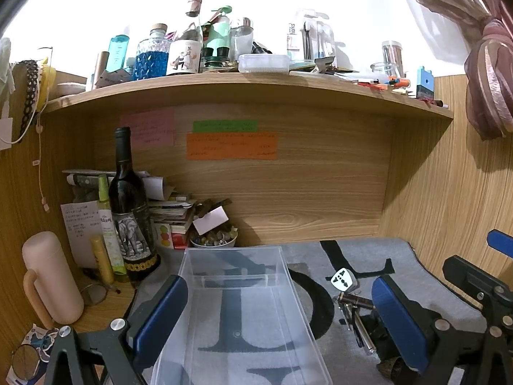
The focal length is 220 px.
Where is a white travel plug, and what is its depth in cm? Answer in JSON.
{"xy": [343, 280], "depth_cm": 37.1}
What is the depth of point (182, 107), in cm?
42.5
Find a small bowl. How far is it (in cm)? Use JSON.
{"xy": [213, 239], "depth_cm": 45.1}
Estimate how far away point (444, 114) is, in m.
0.311
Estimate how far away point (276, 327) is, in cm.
30.0
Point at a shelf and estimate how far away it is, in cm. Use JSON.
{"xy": [244, 85], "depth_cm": 26.4}
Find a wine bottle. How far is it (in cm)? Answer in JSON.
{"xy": [130, 212], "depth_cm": 29.8}
